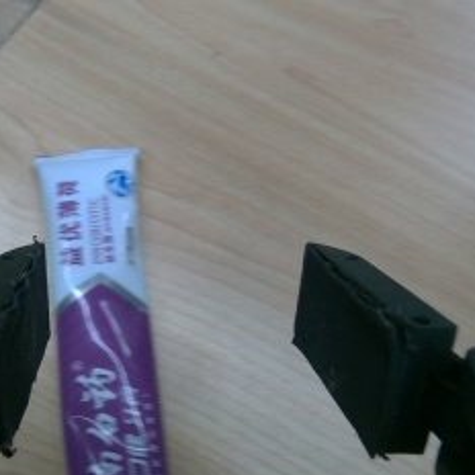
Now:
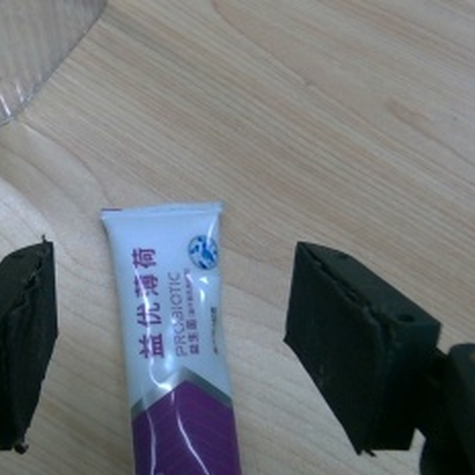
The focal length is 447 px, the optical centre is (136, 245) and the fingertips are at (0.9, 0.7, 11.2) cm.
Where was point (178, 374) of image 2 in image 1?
[95, 278]
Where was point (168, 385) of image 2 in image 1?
[86, 288]
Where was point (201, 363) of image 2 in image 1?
[117, 270]
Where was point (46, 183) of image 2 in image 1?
out of view
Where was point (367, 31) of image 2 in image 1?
[267, 13]
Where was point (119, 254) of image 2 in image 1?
[46, 188]
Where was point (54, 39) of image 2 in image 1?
out of view
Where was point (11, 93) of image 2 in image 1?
out of view
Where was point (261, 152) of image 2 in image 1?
[176, 109]
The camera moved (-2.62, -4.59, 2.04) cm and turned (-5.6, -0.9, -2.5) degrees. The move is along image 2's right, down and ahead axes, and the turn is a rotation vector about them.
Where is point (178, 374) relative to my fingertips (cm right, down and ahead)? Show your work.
Match in image 1: (95, 278)
Lens distortion: small
With the camera's turn undone = (95, 278) rotated by (5.6, 0.9, 2.5) degrees = (102, 233)
Parallax in y = 233 - 374 = -141 px
Pixels from centre = 233 - 245 = -12 px
Depth = (focal length × move down - pixels from centre × move ahead) / parallax = (447 × (-4.59) - (-12) × 2.04) / (-141) = (-2051.73 - (-24.48)) / (-141) = -2027.25 / (-141) = 14.4 cm
Right of the camera = (x - centre x) × depth / focal length = (178 - 136) × 14.4 / 447 = 1.4 cm
Down from the camera = (y - centre y) × depth / focal length = (374 - 245) × 14.4 / 447 = 4.2 cm
From the fingertips = (right, down, depth) - fingertips = (1.4, 4.2, 14.4) - (0.9, 0.7, 11.2) = (0.5, 3.5, 3.2) cm
Between the fingers? no
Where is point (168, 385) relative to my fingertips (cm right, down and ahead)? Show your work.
Match in image 1: (86, 288)
Lens distortion: small
With the camera's turn undone = (86, 288) rotated by (5.6, 0.9, 2.5) degrees = (92, 242)
Parallax in y = 242 - 385 = -143 px
Pixels from centre = 242 - 245 = -3 px
Depth = (focal length × move down - pixels from centre × move ahead) / parallax = (447 × (-4.59) - (-3) × 2.04) / (-143) = (-2051.73 - (-6.12)) / (-143) = -2045.61 / (-143) = 14.3 cm
Right of the camera = (x - centre x) × depth / focal length = (168 - 136) × 14.3 / 447 = 1.0 cm
Down from the camera = (y - centre y) × depth / focal length = (385 - 245) × 14.3 / 447 = 4.5 cm
From the fingertips = (right, down, depth) - fingertips = (1.0, 4.5, 14.3) - (0.9, 0.7, 11.2) = (0.1, 3.8, 3.1) cm
Between the fingers? no
